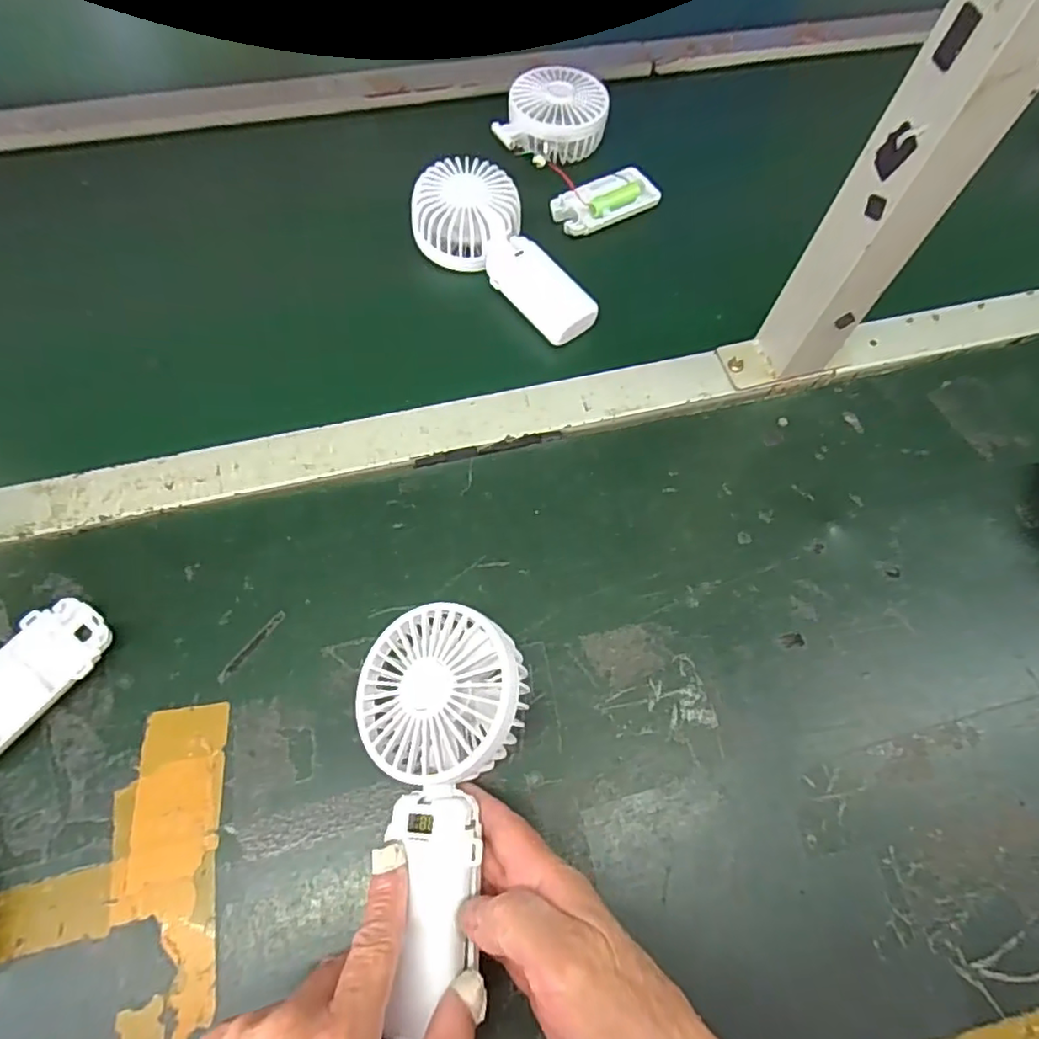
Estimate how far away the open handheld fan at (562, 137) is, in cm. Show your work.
Edge pixels: (529, 70), (610, 227)
True span ≈ 15.6 cm
Span in pixels = √((610 - 529)² + (227 - 70)²) = 177 px
Focal length ≈ 600 px
Distance = focal length · true span / span in pixels = 600 · 15.6 / 177 = 52.9 cm
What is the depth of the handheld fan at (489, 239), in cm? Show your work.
Edge pixels: (434, 162), (560, 346)
True span ≈ 17.4 cm
Span in pixels = √((560 - 434)² + (346 - 162)²) = 223 px
Distance = focal length · true span / span in pixels = 600 · 17.4 / 223 = 46.8 cm
